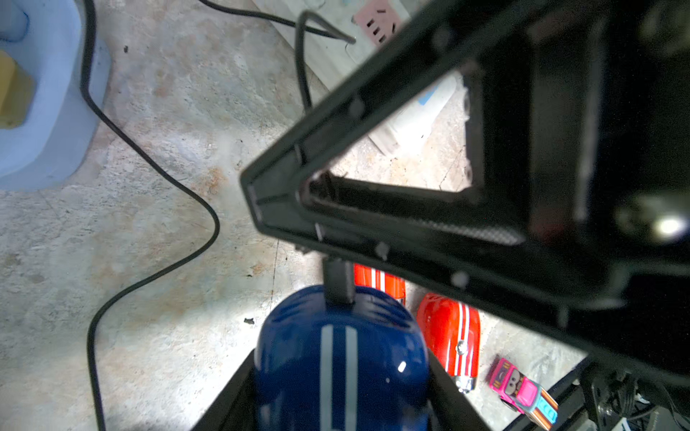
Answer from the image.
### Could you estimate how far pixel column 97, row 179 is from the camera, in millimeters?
Around 137 mm.

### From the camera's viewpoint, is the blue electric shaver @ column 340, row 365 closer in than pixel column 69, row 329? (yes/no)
yes

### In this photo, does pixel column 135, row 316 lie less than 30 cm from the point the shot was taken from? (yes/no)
yes

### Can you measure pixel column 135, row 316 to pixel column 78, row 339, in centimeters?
I get 2.7 cm.

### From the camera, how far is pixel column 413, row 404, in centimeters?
6.8 cm.

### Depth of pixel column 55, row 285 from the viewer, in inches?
I'd estimate 5.1 in.

